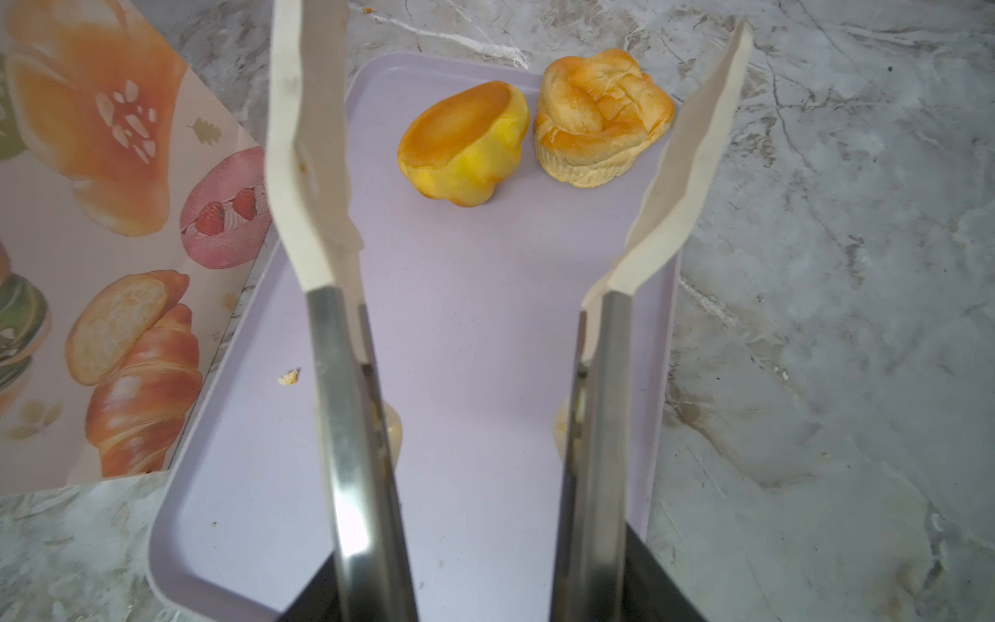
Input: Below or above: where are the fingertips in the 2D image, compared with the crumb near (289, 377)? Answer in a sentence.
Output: The fingertips appear below the crumb near (289, 377) in the 2D image.
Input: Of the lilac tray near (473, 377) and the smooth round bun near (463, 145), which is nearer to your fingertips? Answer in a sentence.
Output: My pick is the lilac tray.
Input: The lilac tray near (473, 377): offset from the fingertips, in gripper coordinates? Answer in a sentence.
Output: Measured from the fingertips in the gripper's frame, the lilac tray near (473, 377) lies 0.8 centimeters to the left, 4.9 centimeters down and 11.9 centimeters forward.
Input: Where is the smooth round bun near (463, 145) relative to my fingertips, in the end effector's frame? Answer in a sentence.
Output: It's 1.3 centimeters to the left, 7.5 centimeters up and 16.2 centimeters forward in the gripper's frame.
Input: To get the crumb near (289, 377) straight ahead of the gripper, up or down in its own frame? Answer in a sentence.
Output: For pointing at the crumb near (289, 377), the required vertical shift in gripper coordinates is down.
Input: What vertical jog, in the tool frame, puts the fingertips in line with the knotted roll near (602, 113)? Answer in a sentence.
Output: In the tool frame, the vertical correction needed to align with the knotted roll near (602, 113) is 9.2 centimeters up.
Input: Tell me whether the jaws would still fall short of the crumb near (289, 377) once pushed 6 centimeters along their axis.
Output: yes
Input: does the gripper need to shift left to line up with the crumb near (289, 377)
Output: yes
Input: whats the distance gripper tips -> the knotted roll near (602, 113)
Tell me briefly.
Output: My estimate: 22.7 centimeters.
